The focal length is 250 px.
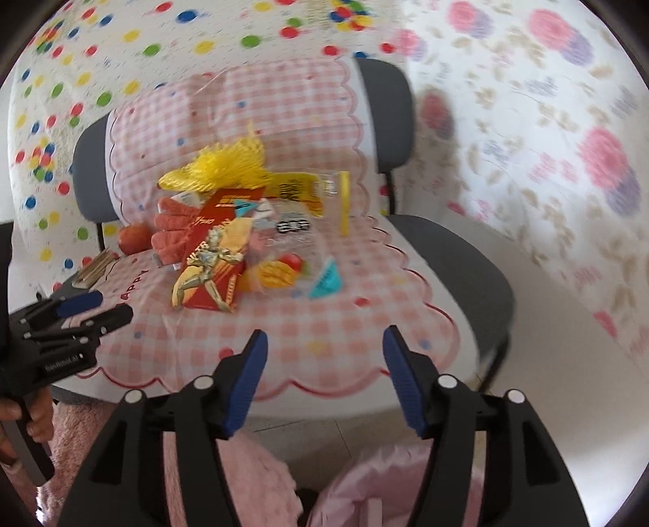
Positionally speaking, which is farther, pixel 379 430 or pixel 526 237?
pixel 379 430

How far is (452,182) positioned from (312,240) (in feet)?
1.700

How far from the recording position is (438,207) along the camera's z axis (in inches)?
26.87

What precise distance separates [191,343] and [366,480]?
0.989ft

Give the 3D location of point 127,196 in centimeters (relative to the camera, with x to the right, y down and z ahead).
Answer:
(-43.2, -16.9, 40.7)

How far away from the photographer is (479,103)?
402 millimetres

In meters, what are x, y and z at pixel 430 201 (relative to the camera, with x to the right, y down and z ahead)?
(0.335, -0.225, 0.710)

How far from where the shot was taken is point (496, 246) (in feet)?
1.655

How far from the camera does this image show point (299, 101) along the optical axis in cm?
39.8

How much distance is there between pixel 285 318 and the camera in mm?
250

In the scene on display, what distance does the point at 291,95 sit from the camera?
39.2 cm

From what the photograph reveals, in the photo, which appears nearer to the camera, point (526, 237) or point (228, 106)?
point (228, 106)

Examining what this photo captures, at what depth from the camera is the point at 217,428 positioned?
58mm

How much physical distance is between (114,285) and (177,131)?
30.8cm

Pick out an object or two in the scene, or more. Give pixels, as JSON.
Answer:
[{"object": "clear fruit wrapper", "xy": [284, 272]}, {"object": "fluffy pink rug", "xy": [252, 478]}, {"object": "pink-lined bin", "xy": [406, 487]}]

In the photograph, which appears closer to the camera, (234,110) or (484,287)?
(484,287)

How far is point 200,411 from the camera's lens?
2.28 inches

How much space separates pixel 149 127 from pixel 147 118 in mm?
27
